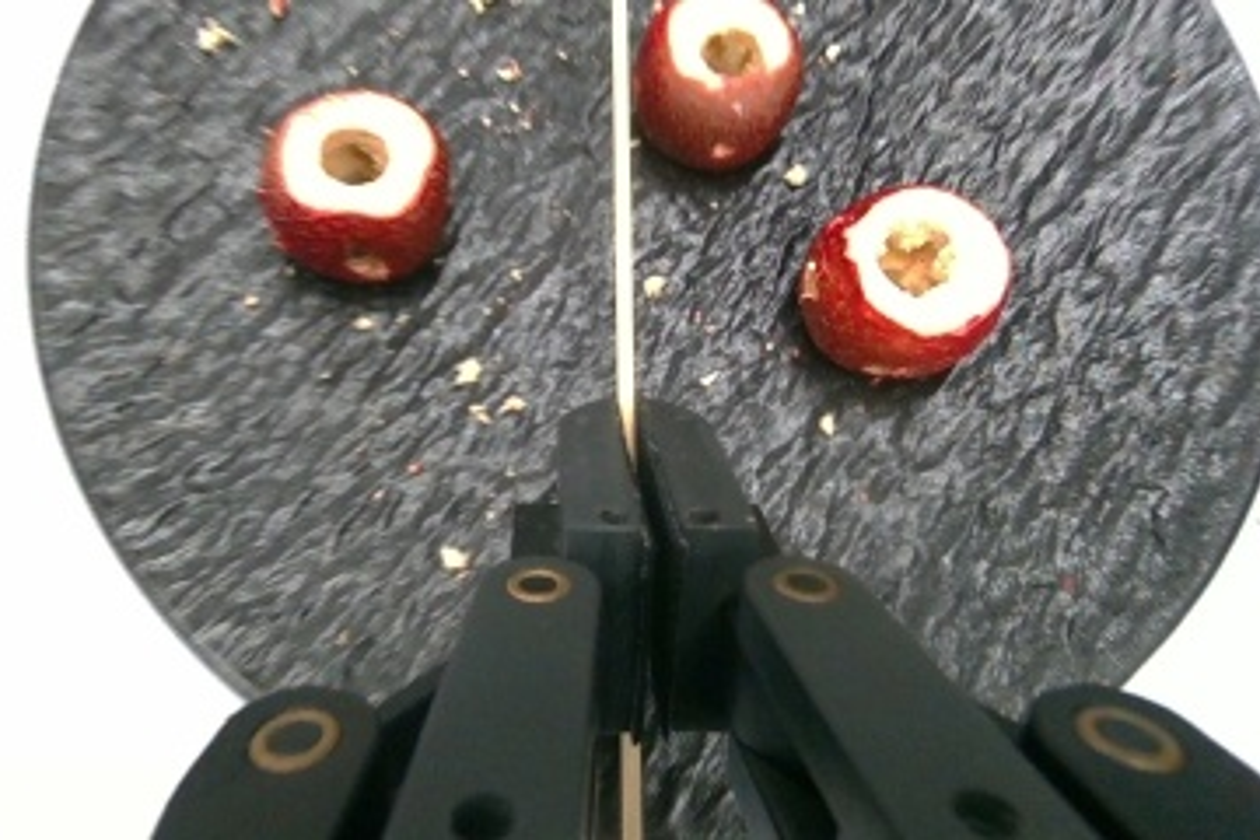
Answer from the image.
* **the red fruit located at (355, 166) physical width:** 0.028 m
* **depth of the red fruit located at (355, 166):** 0.124 m
